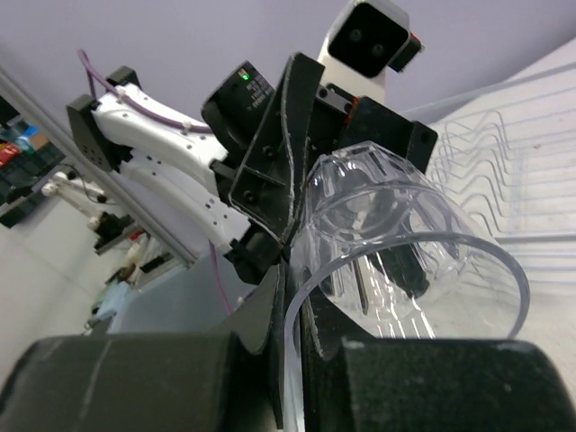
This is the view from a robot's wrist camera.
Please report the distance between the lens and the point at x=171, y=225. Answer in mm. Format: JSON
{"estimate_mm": 823}
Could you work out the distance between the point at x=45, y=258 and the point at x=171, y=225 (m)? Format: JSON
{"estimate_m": 2.413}
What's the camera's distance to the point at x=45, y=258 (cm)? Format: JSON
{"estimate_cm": 262.3}
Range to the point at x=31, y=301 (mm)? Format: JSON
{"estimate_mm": 2374}
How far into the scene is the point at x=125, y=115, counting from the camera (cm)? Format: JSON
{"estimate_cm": 40.8}
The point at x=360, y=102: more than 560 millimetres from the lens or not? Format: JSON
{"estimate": false}
